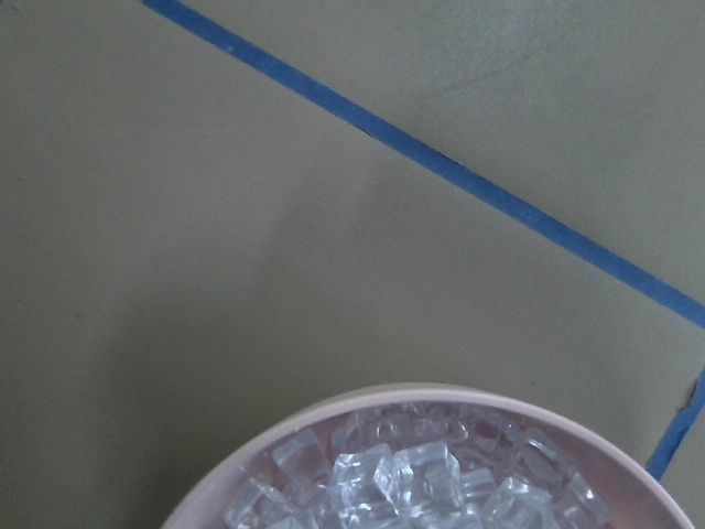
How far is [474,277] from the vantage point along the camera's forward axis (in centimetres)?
25.3

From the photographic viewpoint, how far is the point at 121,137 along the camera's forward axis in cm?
25.1

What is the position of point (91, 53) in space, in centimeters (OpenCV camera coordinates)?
(-12.9, -10.3, 25.0)

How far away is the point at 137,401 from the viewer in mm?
254

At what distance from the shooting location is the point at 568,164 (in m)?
0.253

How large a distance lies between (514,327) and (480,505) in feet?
0.288

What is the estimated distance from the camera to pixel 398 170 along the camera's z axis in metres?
0.252

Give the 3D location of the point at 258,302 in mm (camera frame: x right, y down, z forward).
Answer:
(-47, 20, 253)

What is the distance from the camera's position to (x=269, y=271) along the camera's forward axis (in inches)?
9.95

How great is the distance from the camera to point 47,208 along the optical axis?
0.826 ft

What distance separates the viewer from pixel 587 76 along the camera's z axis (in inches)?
9.91

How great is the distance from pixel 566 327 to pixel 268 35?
20.7 centimetres

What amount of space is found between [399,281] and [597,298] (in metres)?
0.099

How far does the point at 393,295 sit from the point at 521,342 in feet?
0.222

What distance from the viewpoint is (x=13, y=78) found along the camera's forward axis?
250 millimetres

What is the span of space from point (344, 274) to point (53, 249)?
14.5cm

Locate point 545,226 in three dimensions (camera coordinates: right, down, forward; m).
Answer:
(0.095, -0.018, 0.253)

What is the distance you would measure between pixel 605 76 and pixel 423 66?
0.296 ft
